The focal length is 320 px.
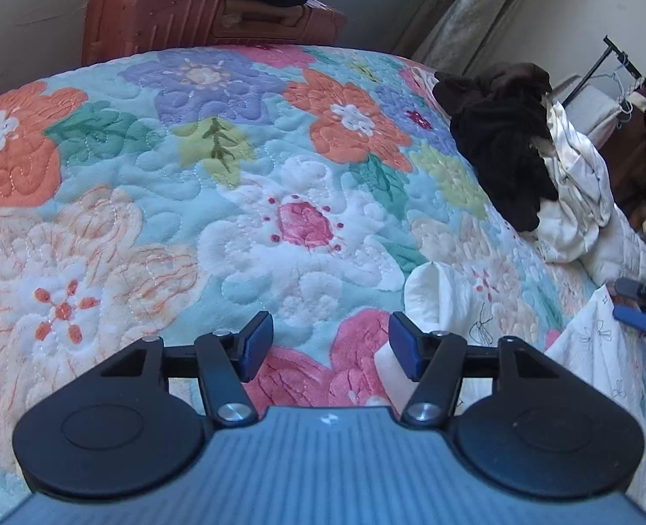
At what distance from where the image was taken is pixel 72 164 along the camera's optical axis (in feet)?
0.53

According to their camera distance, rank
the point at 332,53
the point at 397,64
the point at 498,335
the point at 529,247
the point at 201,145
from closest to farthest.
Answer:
1. the point at 201,145
2. the point at 498,335
3. the point at 529,247
4. the point at 332,53
5. the point at 397,64

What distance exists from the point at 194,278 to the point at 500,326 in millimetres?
250

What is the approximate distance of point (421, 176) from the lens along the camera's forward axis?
0.33 m

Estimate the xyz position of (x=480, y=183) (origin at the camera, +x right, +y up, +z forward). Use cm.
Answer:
(22.3, 11.0, 40.9)

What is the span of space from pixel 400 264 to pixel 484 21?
109.8 cm

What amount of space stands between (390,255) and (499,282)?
0.14 meters

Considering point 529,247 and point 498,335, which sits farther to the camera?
point 529,247

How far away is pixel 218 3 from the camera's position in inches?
11.43

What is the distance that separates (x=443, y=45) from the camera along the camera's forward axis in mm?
875

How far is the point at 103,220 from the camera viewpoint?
0.16m

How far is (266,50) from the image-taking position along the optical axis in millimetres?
341

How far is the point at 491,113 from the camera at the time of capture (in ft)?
1.36

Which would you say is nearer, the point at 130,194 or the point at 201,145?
the point at 130,194

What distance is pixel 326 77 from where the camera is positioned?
0.36 m

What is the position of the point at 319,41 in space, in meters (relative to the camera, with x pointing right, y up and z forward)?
(-0.007, 0.388, 0.475)

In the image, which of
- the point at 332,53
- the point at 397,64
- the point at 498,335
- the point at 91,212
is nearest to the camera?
the point at 91,212

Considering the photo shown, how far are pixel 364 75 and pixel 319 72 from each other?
11.2 centimetres

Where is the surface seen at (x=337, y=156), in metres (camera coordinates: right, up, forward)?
(0.013, 0.095, 0.279)

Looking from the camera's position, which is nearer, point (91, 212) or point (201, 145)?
point (91, 212)

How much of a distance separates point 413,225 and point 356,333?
0.12m

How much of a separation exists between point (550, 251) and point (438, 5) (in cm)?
107.1

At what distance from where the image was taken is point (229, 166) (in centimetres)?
22.0
